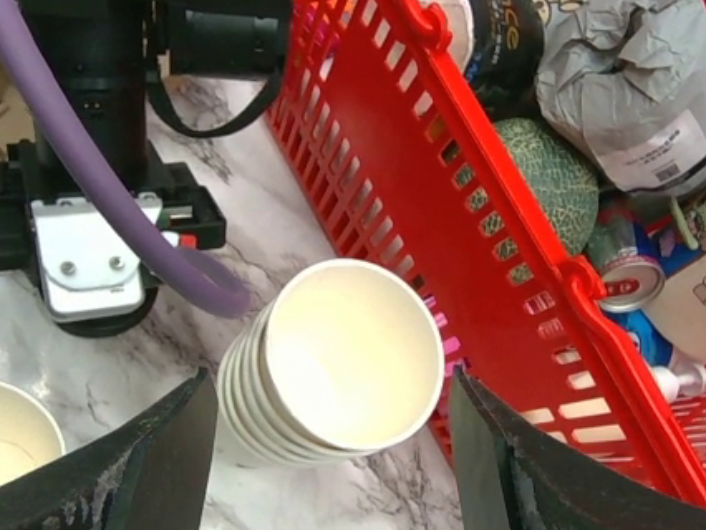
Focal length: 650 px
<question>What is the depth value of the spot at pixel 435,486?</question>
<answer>Roughly 49.8 centimeters from the viewpoint.</answer>
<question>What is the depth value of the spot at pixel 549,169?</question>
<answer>Roughly 44.0 centimeters from the viewpoint.</answer>
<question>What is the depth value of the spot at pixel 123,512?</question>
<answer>Roughly 8.9 centimeters from the viewpoint.</answer>
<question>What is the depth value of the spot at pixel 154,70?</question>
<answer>Roughly 33.7 centimeters from the viewpoint.</answer>
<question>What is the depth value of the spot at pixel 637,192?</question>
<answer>Roughly 47.2 centimeters from the viewpoint.</answer>
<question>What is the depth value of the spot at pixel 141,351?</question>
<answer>Roughly 45.1 centimeters from the viewpoint.</answer>
